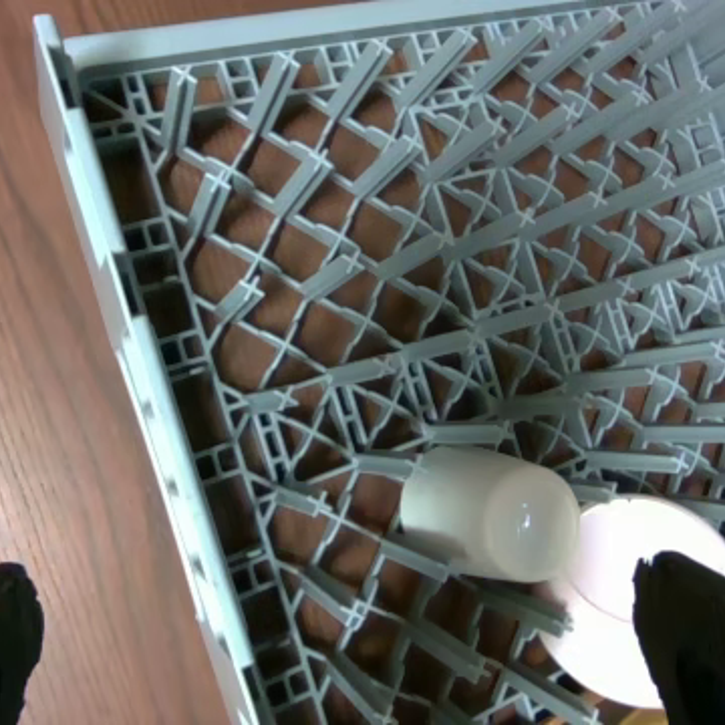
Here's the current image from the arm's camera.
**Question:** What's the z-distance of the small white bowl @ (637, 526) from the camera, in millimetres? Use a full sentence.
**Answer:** The distance between the lens and the small white bowl @ (637, 526) is 365 millimetres.

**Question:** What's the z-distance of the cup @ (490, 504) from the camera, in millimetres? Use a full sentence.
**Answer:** The distance between the lens and the cup @ (490, 504) is 325 millimetres.

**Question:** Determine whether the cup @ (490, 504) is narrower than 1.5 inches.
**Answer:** no

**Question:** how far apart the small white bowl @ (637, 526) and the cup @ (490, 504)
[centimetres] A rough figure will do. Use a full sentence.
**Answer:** A straight line from the small white bowl @ (637, 526) to the cup @ (490, 504) would be 10 centimetres long.

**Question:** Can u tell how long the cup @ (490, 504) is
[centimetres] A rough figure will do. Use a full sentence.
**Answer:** Measured along its longest side, the cup @ (490, 504) is about 10 centimetres.

